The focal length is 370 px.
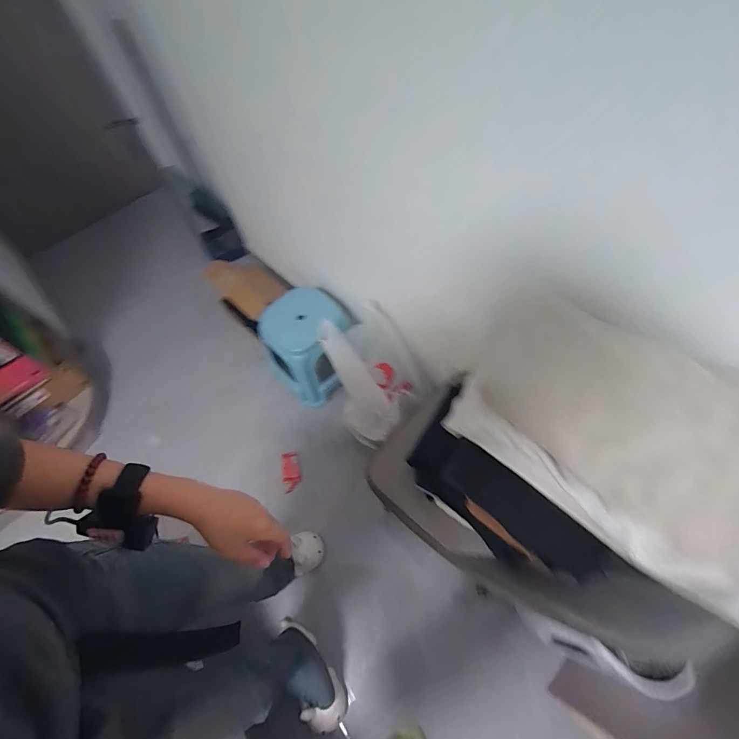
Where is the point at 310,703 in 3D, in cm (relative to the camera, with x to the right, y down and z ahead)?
(-14.8, 83.6, 93.2)

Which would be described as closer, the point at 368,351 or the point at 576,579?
the point at 576,579

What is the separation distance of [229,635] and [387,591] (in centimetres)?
87.3

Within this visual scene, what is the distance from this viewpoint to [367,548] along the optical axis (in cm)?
138.2

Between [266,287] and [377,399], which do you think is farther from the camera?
[266,287]

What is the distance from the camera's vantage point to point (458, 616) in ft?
3.935

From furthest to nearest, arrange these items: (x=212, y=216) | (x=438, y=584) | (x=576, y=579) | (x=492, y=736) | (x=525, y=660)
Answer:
(x=212, y=216) → (x=438, y=584) → (x=525, y=660) → (x=492, y=736) → (x=576, y=579)

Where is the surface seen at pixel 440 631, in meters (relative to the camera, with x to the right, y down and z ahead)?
(0.228, 0.836, 1.188)

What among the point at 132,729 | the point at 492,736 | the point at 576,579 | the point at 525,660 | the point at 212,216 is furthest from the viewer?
the point at 212,216

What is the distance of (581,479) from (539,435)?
7.5 centimetres

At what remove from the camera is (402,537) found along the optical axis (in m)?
1.377

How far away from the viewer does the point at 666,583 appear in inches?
16.84

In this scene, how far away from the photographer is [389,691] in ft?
3.656

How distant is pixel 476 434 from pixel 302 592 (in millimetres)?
951

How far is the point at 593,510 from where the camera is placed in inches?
19.40

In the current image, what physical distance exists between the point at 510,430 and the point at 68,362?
1520 millimetres

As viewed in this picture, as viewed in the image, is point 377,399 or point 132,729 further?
point 377,399

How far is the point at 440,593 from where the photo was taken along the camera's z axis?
125.6 cm

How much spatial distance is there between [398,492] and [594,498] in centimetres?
47.8

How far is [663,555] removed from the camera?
43.2 centimetres

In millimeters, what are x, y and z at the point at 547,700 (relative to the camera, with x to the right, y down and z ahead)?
(459, 856, 963)

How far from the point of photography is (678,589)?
41.6 centimetres

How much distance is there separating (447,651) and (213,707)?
831 mm
